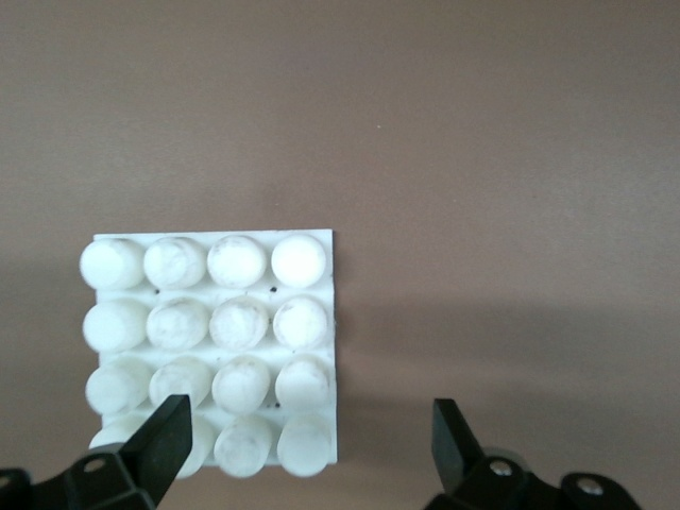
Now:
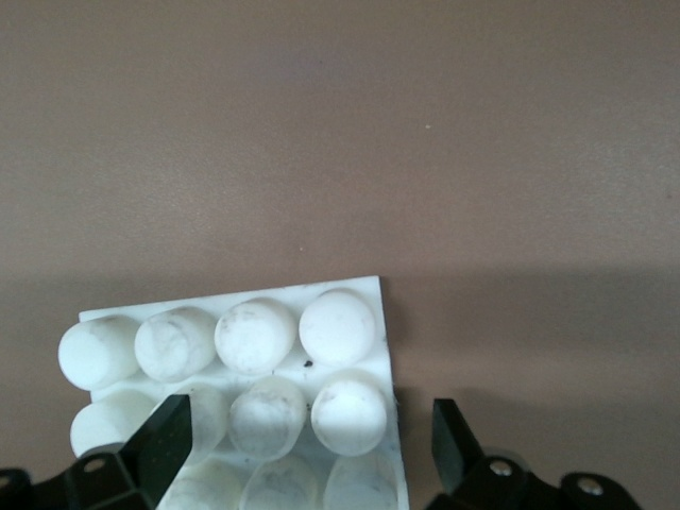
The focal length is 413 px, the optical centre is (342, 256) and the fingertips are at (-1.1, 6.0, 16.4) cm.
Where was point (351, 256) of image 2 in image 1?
[313, 213]
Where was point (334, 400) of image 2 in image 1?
[291, 309]
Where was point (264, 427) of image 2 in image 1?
[238, 326]
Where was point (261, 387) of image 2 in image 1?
[239, 299]
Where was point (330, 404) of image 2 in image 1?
[288, 312]
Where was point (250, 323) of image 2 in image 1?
[236, 249]
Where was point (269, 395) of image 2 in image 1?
[244, 304]
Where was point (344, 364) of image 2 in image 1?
[301, 287]
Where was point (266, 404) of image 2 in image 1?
[241, 309]
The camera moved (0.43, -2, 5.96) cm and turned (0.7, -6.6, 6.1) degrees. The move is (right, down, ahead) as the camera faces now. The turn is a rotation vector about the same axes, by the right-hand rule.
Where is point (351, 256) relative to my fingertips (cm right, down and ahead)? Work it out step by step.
Match in image 1: (313, 213)
Lens distortion: small
Without the rotation = (313, 213) rotated by (-0.7, 6.6, -6.1) degrees = (356, 219)
Shift in y = 219 − 256 = -37 px
Pixels from centre = 219 − 256 = -37 px
Depth = (focal length × move down − pixels from centre × move ahead) ÷ shift = (413 × (-2) − (-37) × 5.96) ÷ (-37) = (-826 − (-220.52)) ÷ (-37) = -605.48 ÷ (-37) = 16.4 cm
Right of the camera = (x − centre x) × depth ÷ focal length = (351 − 342) × 16.4 ÷ 413 = 0.4 cm
Down from the camera = (y − centre y) × depth ÷ focal length = (256 − 256) × 16.4 ÷ 413 = 0.0 cm
From the fingertips = (right, down, depth) − fingertips = (0.4, 0.0, 16.4) − (-1.1, 6.0, 16.4) = (1.5, -6.0, 0.0) cm
Between the fingers? no
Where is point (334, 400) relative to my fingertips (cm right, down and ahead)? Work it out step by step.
Match in image 1: (291, 309)
Lens distortion: small
Without the rotation = (291, 309) rotated by (-0.7, 6.6, -6.1) degrees = (345, 316)
Shift in y = 316 − 400 = -84 px
Pixels from centre = 316 − 256 = 60 px
Depth = (focal length × move down − pixels from centre × move ahead) ÷ shift = (413 × (-2) − 60 × 5.96) ÷ (-84) = (-826 − 357.6) ÷ (-84) = -1183.6 ÷ (-84) = 14.1 cm
Right of the camera = (x − centre x) × depth ÷ focal length = (334 − 342) × 14.1 ÷ 413 = -0.3 cm
Down from the camera = (y − centre y) × depth ÷ focal length = (400 − 256) × 14.1 ÷ 413 = 4.9 cm
From the fingertips = (right, down, depth) − fingertips = (-0.3, 4.9, 14.1) − (-1.1, 6.0, 16.4) = (0.8, -1.1, -2.3) cm
Between the fingers? maybe
